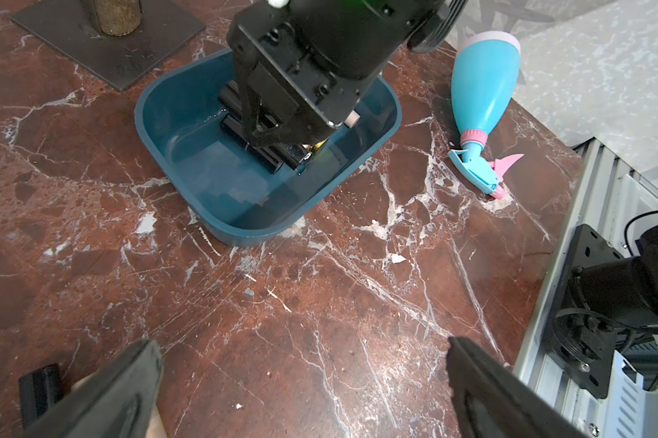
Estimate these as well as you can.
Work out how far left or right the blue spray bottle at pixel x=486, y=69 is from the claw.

Right by 25.2 cm.

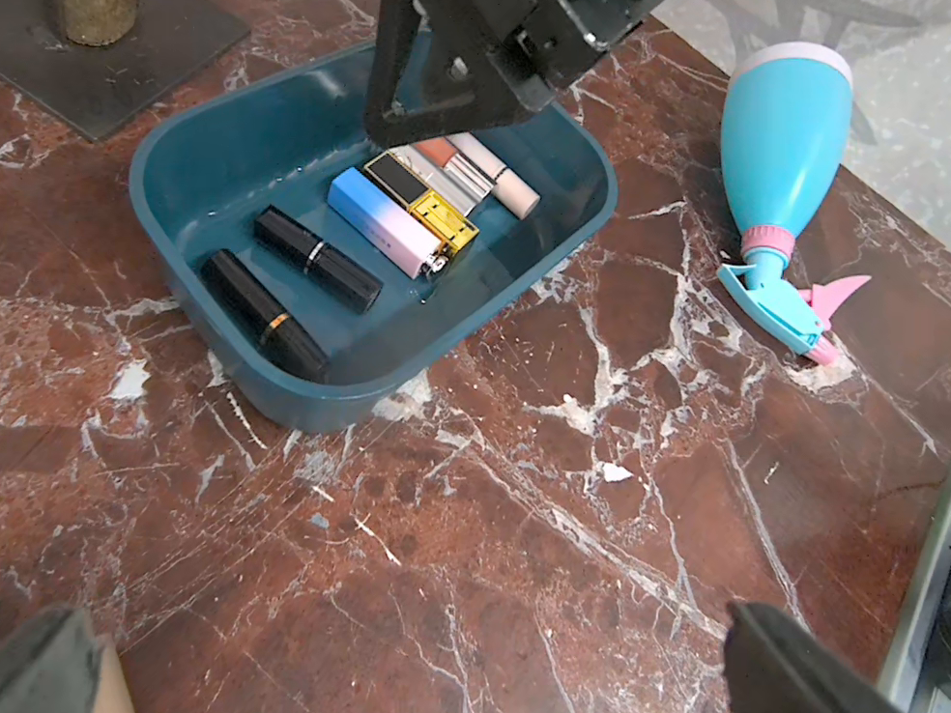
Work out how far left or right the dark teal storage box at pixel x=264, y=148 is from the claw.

Left by 8.0 cm.

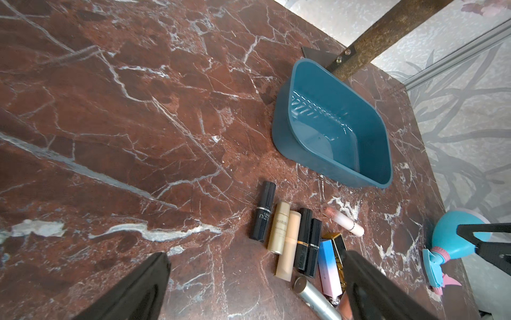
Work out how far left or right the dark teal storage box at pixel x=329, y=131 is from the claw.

Right by 15.8 cm.

